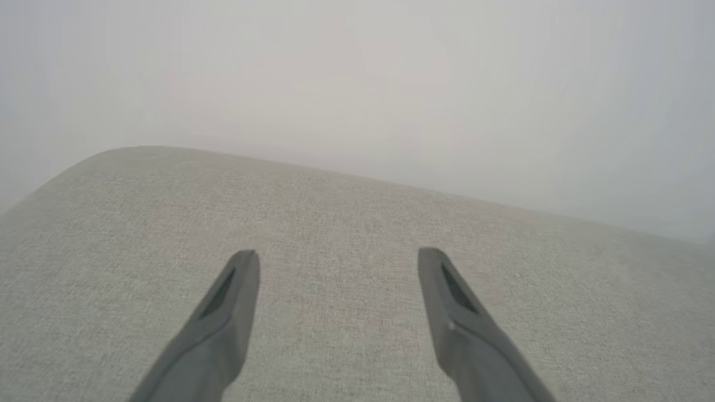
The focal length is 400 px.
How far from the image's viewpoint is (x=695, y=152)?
0.662 metres

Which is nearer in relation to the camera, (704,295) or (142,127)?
(704,295)

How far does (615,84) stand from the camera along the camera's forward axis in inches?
23.35

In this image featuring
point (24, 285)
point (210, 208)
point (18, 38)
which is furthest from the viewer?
point (18, 38)

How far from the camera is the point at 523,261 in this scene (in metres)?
0.342

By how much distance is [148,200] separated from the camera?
1.170ft

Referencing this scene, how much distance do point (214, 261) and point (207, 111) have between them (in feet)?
1.195

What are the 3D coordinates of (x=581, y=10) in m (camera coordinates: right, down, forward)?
(0.301, -0.257, 0.536)

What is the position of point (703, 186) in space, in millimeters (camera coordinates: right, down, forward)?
(602, -25, 698)

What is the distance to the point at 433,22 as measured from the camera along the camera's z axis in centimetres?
53.7

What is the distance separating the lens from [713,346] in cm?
29.3

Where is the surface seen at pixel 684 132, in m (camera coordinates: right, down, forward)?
(0.524, -0.110, 0.642)

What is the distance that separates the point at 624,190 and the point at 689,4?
296mm

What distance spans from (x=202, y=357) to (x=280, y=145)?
0.568 metres

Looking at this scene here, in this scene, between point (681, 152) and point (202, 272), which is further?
point (681, 152)

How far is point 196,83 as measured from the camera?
22.40 inches

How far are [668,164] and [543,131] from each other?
9.38 inches

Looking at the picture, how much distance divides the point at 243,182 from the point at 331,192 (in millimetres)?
90

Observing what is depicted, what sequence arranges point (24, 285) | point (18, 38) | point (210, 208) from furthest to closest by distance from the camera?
point (18, 38), point (210, 208), point (24, 285)

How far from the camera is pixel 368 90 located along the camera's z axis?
0.581 meters

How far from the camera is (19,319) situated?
0.235 meters

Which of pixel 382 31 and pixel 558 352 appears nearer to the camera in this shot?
pixel 558 352

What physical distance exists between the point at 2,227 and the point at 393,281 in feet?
1.050
